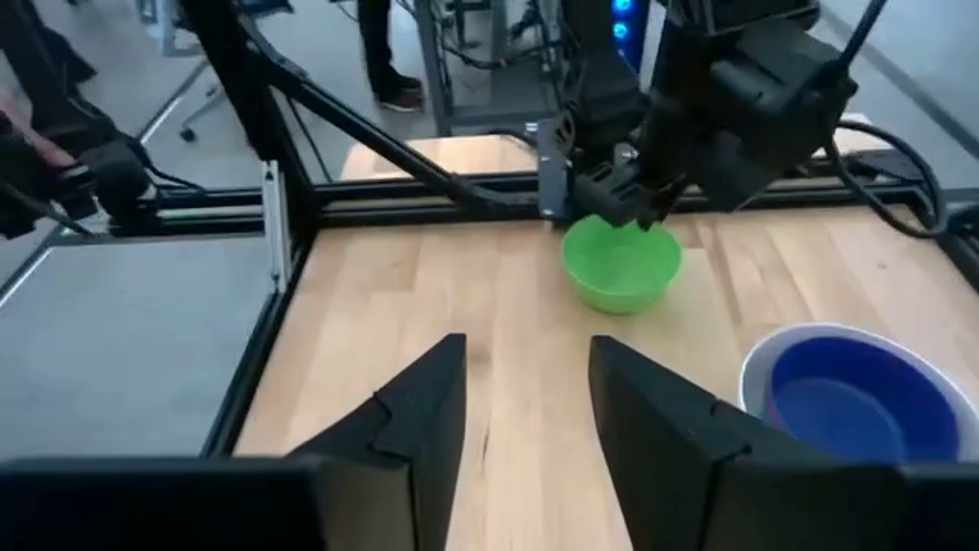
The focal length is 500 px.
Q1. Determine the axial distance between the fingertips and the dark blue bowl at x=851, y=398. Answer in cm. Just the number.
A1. 26

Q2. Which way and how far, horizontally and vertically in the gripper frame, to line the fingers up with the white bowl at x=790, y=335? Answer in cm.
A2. right 24, then down 13

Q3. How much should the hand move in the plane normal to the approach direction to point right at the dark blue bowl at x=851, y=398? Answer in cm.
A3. right 29, then down 18

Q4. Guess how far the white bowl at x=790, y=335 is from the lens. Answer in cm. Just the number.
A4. 41

